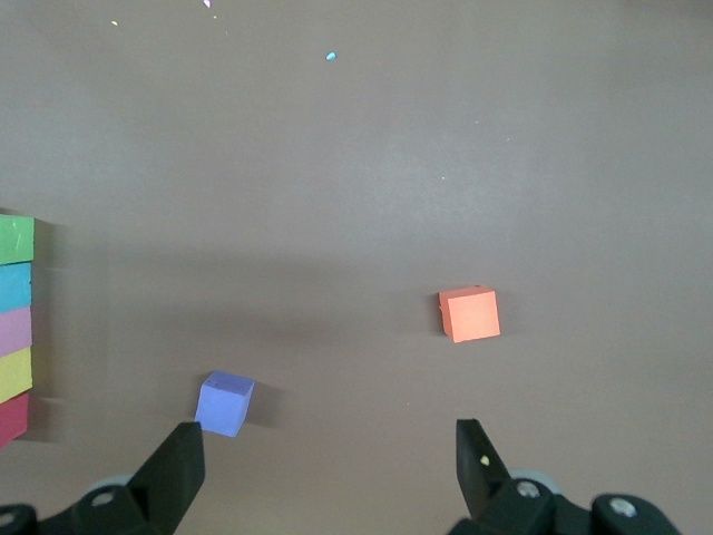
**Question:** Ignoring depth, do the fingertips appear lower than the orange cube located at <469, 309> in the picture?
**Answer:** Yes

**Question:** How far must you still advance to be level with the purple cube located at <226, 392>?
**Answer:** 0.391m

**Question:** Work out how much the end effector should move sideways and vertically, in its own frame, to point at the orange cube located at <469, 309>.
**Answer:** 0.156m right and 0.036m down

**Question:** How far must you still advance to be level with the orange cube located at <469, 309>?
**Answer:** 0.385m

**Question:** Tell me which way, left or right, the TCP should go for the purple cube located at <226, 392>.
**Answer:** Left

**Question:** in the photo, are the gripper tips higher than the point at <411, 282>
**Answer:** No

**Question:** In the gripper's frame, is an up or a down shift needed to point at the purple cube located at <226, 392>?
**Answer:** Down

